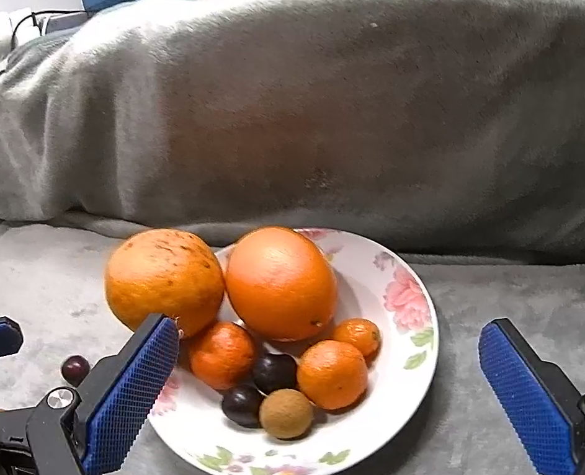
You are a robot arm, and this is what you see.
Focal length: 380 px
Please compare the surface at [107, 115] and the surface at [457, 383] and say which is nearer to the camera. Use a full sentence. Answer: When the surface at [107, 115] and the surface at [457, 383] are compared by distance to the camera, the closer is the surface at [457, 383].
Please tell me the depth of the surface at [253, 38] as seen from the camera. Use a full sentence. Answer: From the lens, the surface at [253, 38] is about 204 millimeters away.
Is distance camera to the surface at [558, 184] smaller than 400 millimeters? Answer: Yes
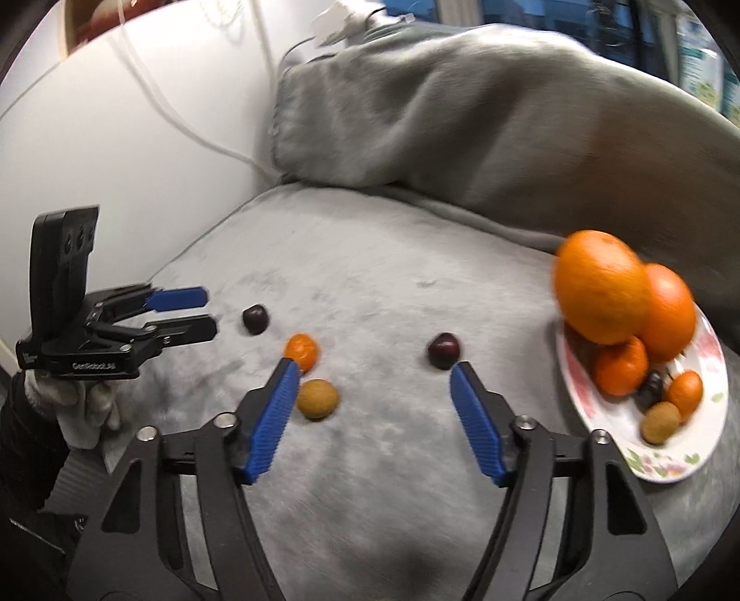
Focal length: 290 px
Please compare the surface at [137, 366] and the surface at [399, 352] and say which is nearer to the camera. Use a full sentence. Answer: When the surface at [137, 366] and the surface at [399, 352] are compared by distance to the camera, the closer is the surface at [137, 366].
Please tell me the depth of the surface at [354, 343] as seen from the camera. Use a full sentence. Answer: From the lens, the surface at [354, 343] is about 203 millimeters away.
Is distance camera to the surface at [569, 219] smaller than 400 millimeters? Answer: Yes
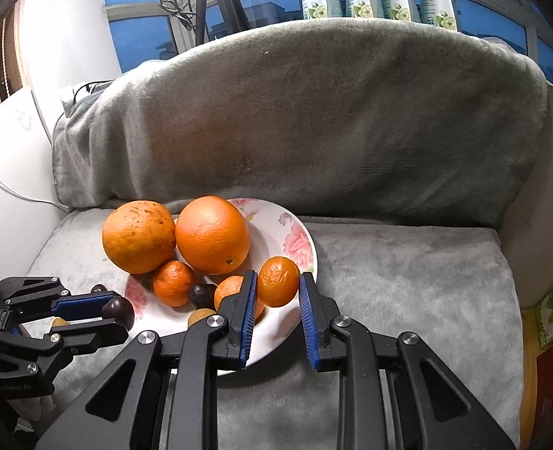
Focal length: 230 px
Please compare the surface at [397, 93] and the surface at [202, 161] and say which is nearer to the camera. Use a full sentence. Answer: When the surface at [397, 93] and the surface at [202, 161] are compared by distance to the camera, the closer is the surface at [397, 93].
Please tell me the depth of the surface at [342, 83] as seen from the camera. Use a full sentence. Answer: From the lens, the surface at [342, 83] is about 138 millimeters away.
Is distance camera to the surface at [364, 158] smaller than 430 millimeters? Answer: Yes
